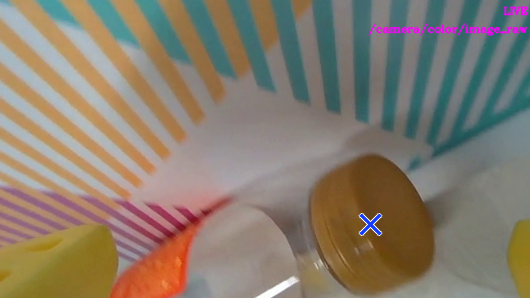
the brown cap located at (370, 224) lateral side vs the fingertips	right
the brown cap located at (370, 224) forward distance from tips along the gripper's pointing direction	13 mm
